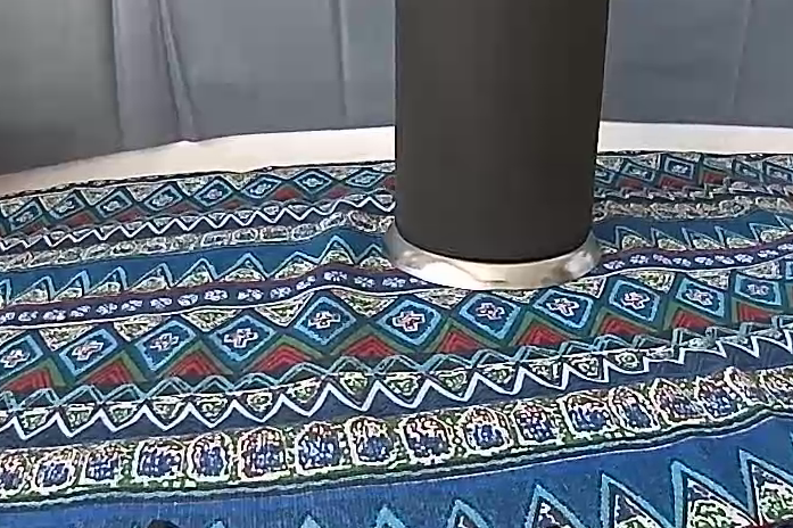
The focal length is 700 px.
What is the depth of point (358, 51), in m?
0.585
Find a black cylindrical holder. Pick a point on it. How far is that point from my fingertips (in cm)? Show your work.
Where the fingertips would meet: pixel (472, 514), depth ≈ 13.1 cm
Black cylindrical holder: pixel (498, 27), depth ≈ 29.0 cm
Ahead = object depth - fingertip depth = 29.0 - 13.1 = 15.9 cm
Right of the fingertips ≈ 1.1 cm
Down from the fingertips ≈ -16.8 cm
Straight-line distance = sqrt(ahead^2 + right^2 + down^2) = sqrt(15.9^2 + 1.1^2 + (-16.8)^2) = 23.2 cm
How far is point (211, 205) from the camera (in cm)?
44.8
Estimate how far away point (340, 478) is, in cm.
21.5
